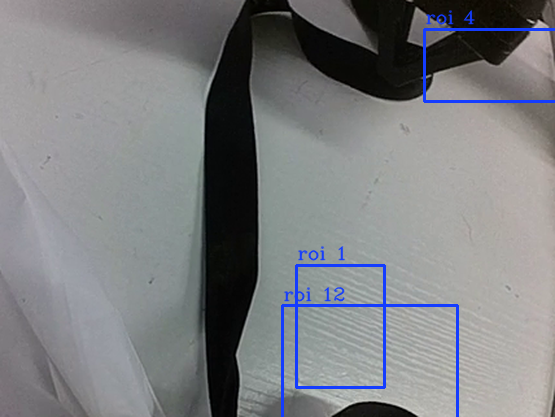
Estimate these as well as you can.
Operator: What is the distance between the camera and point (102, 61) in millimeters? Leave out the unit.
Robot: 217
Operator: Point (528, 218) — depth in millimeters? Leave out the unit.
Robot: 241
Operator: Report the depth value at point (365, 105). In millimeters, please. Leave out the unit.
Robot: 243
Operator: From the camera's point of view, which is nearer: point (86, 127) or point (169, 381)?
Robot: point (169, 381)
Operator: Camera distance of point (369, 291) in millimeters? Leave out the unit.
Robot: 198
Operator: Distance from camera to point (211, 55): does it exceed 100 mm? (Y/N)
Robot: Y
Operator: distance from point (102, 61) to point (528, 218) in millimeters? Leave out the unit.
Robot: 263
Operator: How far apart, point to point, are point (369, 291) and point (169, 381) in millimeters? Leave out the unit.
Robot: 97
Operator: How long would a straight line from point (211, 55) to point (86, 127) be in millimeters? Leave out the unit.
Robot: 80
